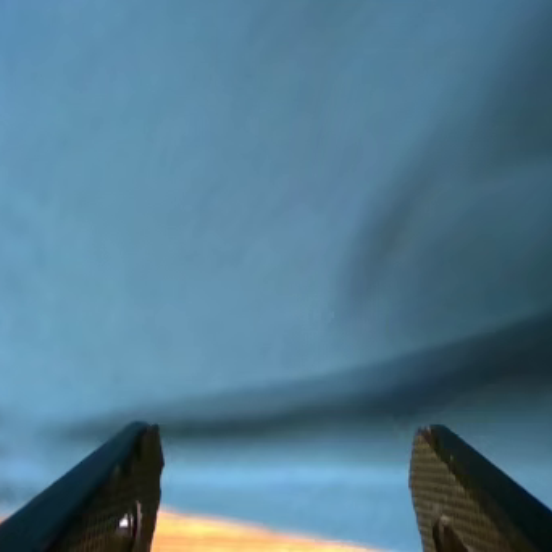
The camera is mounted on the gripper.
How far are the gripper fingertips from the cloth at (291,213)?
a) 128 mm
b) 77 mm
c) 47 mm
b
